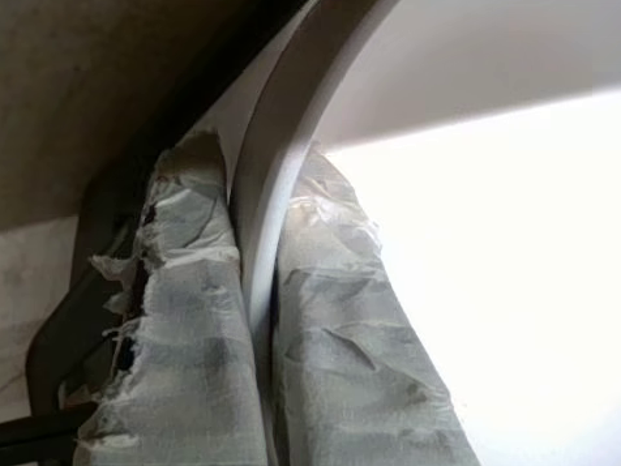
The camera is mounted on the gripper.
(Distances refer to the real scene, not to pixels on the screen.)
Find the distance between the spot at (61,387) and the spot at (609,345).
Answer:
They're about 38.6 centimeters apart.
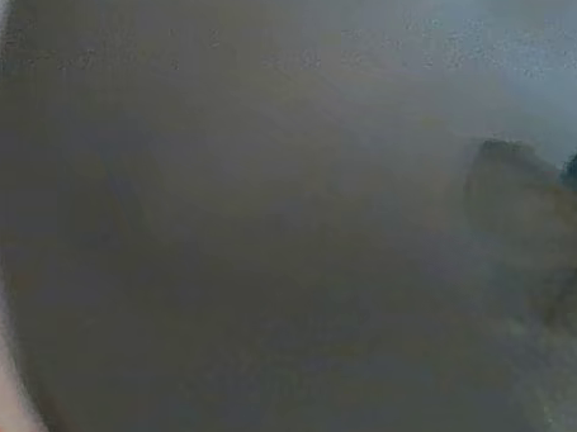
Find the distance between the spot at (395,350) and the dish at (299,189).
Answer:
They're about 3.2 centimeters apart.
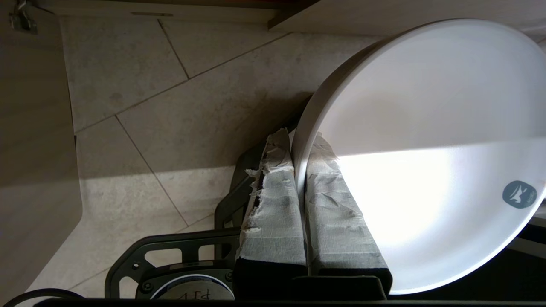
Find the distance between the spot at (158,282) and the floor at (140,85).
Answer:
They're about 49.8 centimeters apart.
